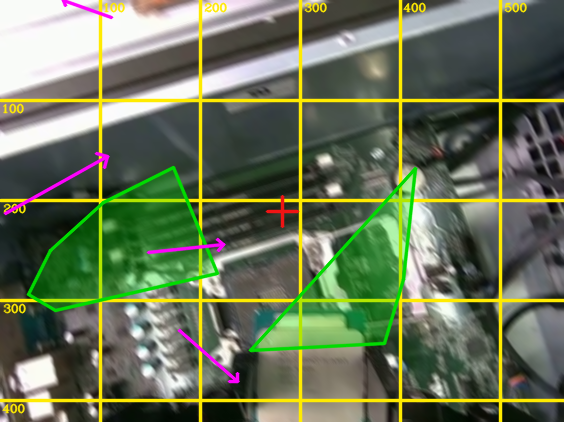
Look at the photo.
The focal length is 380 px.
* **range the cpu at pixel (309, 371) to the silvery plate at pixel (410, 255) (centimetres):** 14.0
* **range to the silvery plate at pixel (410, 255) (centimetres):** 26.1
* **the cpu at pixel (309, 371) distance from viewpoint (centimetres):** 14.9
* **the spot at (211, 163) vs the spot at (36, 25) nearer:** spot at (211, 163)
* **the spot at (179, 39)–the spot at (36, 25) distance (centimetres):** 11.1
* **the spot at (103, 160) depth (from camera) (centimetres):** 17.3
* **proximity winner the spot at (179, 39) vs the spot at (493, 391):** spot at (493, 391)
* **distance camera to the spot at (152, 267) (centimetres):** 26.3
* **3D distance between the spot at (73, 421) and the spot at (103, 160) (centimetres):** 18.2
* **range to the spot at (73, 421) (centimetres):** 24.4
